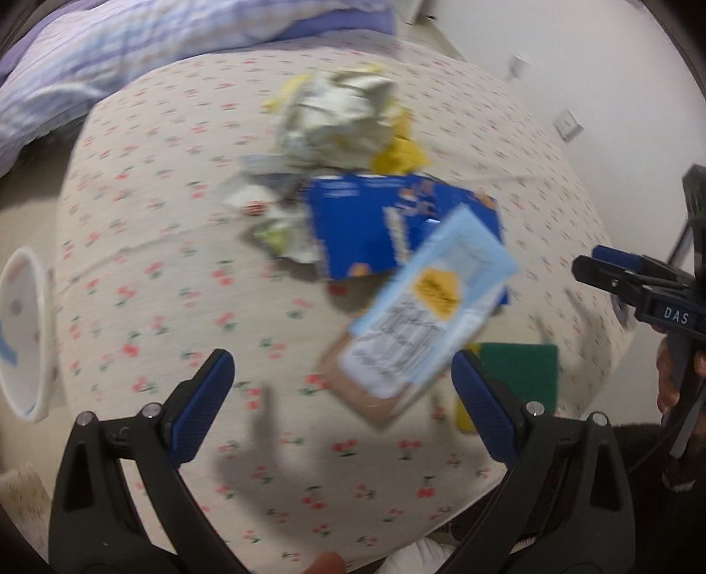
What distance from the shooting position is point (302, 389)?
6.12 inches

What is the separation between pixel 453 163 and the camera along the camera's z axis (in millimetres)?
246

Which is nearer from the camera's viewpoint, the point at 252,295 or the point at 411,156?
the point at 252,295

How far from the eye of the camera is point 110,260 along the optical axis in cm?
15.5

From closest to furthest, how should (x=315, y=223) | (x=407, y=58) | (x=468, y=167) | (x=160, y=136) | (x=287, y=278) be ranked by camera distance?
(x=315, y=223) < (x=287, y=278) < (x=160, y=136) < (x=468, y=167) < (x=407, y=58)

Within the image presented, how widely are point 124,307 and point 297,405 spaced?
0.141m

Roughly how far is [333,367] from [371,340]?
22 millimetres

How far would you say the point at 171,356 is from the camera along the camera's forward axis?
0.145m

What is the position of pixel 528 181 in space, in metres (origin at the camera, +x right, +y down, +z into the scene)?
(0.241, -0.126, 0.276)

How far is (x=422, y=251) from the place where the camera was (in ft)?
0.442

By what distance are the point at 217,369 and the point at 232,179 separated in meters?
0.120

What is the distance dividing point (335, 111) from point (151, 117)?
0.240 m

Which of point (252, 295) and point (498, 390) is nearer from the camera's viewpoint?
point (498, 390)

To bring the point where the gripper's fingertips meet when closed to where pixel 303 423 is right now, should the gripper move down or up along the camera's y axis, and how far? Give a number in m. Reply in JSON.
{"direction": "down", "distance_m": 0.054}

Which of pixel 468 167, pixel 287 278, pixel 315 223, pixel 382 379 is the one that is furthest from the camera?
pixel 468 167

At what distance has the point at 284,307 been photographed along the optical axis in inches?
6.69

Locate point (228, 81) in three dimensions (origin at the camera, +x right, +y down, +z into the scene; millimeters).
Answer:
(-134, -231, 235)

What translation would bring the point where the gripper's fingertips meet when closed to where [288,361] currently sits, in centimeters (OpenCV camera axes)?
(-3.3, 1.6, 2.9)

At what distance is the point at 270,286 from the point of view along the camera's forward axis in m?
0.173

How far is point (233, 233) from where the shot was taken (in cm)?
17.9

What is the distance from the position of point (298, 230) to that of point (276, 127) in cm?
6.6

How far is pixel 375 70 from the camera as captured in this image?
6.66 inches

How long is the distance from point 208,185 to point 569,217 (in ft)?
1.438

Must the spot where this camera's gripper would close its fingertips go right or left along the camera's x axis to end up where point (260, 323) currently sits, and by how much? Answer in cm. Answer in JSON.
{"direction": "left", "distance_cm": 5.1}

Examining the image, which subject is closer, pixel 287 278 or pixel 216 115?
pixel 287 278

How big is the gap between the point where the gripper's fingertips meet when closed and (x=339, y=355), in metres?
0.004

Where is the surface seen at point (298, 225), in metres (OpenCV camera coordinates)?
(-0.027, -0.032, 0.162)
